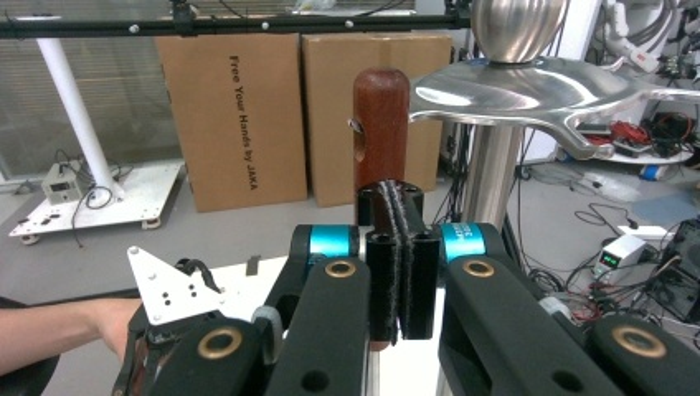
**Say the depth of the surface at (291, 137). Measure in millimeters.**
It's roughly 1932 millimeters from the lens.

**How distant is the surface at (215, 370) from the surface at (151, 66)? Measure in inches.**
Looks like 107.8 inches.

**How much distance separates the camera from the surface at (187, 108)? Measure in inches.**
About 67.7 inches from the camera.

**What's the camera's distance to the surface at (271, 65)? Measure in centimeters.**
173.2 centimeters.

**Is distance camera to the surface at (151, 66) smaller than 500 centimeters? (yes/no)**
yes

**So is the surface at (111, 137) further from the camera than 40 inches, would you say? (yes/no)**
yes

